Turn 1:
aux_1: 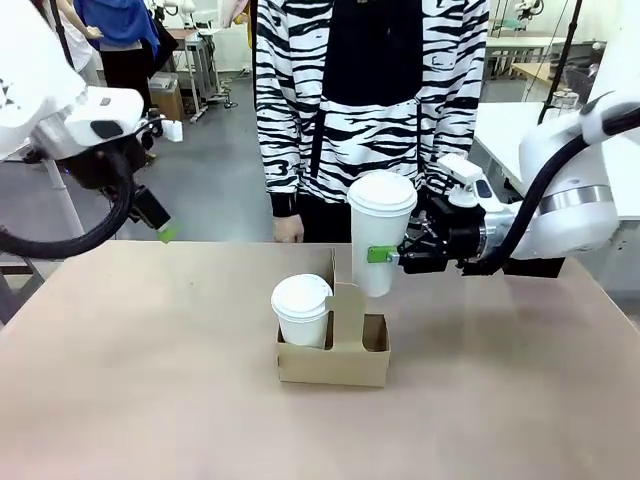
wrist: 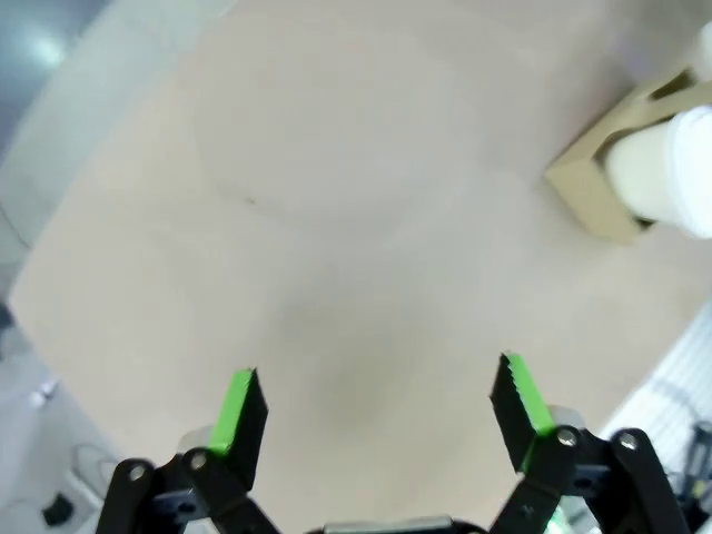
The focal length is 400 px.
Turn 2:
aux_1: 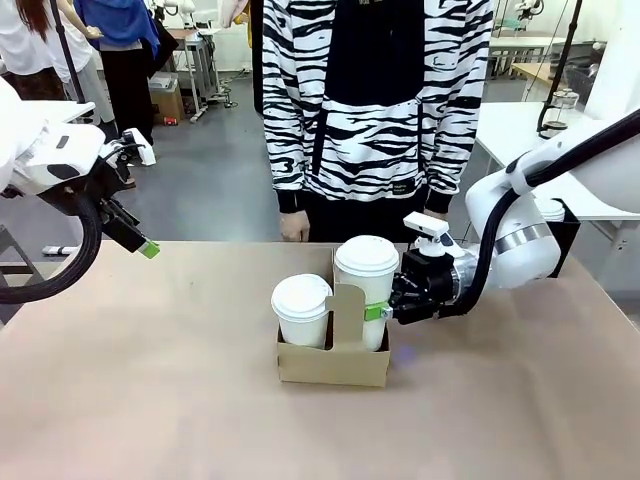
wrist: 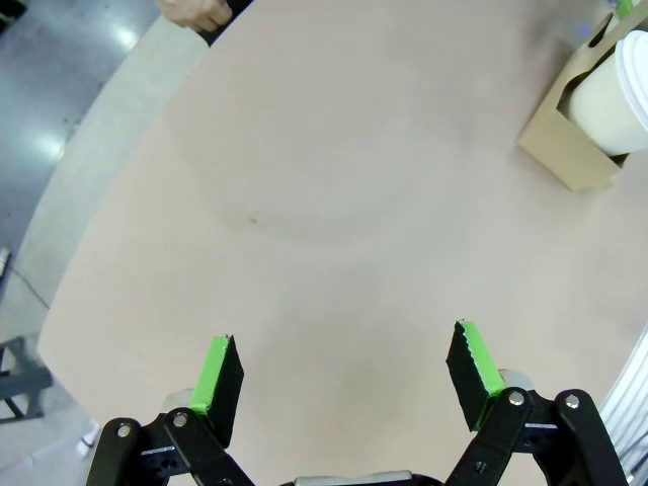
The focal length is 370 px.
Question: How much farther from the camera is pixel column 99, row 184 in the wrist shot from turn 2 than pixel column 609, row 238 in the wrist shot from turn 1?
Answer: 1047 millimetres

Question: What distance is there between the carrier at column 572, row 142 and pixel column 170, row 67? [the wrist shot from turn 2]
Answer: 1583 millimetres

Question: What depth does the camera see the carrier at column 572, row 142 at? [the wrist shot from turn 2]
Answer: 256 millimetres

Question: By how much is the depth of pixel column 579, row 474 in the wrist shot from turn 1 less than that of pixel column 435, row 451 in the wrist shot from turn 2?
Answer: 235 millimetres

